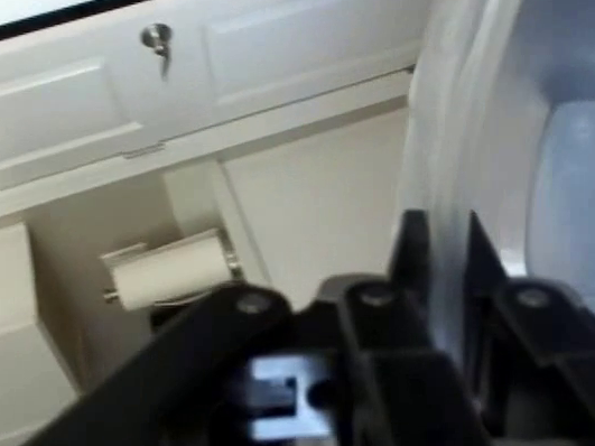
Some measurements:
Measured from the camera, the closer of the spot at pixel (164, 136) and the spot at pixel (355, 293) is the spot at pixel (355, 293).
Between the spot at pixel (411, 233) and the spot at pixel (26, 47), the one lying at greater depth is the spot at pixel (26, 47).
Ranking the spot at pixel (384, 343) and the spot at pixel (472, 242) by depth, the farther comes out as the spot at pixel (472, 242).
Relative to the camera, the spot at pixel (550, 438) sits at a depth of 109 mm.
